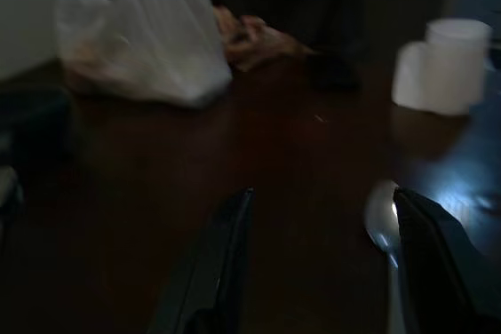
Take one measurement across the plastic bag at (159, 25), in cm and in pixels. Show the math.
Physical size ≈ 23.3 cm
Endpoints: (56, 25), (217, 25)
Apparent size = 217 − 56 = 161 px
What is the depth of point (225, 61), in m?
0.54
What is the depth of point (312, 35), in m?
0.84
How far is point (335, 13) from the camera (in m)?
0.83
